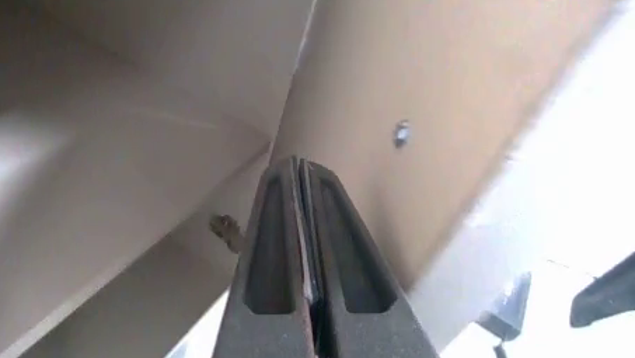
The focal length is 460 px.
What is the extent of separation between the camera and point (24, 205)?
1.183 ft

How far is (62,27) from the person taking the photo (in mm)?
583

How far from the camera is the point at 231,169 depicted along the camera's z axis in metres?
0.478

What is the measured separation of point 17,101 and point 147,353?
349 millimetres

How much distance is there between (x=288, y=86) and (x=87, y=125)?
0.709 feet

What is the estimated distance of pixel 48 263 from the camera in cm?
32.9

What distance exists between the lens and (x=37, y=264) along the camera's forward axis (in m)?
0.325

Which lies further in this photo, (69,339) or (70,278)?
(69,339)

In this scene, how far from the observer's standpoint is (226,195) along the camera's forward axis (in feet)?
1.942

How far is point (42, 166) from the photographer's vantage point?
1.306ft

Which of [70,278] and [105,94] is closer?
[70,278]

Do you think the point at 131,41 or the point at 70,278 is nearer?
the point at 70,278

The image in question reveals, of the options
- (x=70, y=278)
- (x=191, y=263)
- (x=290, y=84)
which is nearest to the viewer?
(x=70, y=278)

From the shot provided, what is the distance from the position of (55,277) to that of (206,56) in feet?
0.974

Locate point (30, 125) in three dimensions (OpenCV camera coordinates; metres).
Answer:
(-0.291, -0.055, 0.433)

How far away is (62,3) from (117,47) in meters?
0.098

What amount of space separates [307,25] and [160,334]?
1.449ft

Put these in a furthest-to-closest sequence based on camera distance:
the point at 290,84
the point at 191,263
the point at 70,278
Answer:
the point at 191,263, the point at 290,84, the point at 70,278

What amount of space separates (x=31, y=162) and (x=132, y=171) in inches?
3.62

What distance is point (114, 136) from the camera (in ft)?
1.505

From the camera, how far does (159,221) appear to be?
15.58 inches

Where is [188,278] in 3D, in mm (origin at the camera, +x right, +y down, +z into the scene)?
(-197, 152, 673)

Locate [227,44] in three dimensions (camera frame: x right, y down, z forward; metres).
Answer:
(-0.099, -0.147, 0.496)
